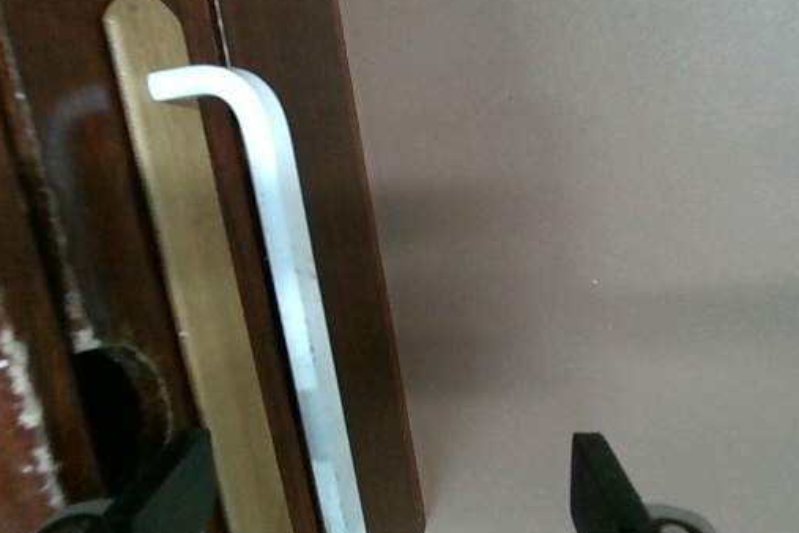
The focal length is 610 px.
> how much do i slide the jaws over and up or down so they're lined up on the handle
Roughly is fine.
left: 1 inch; up: 4 inches
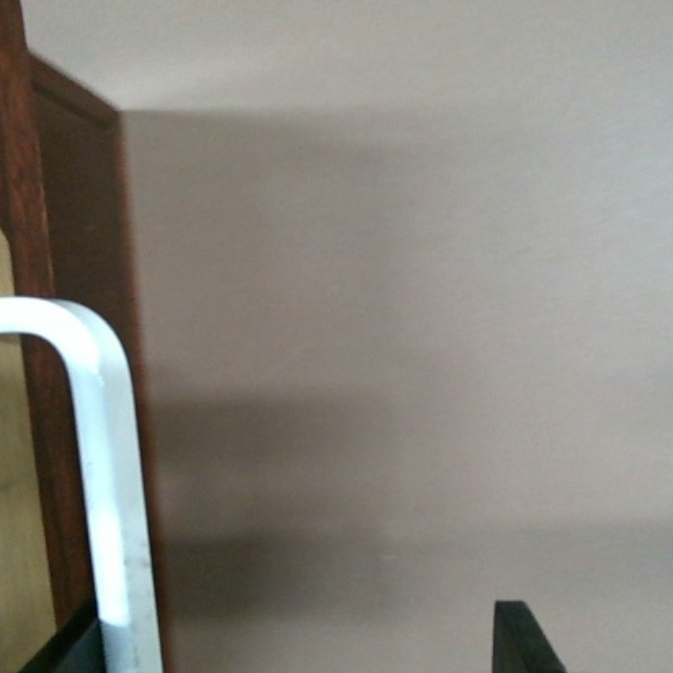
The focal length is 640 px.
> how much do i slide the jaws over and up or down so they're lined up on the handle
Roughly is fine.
left: 2 inches; up: 3 inches
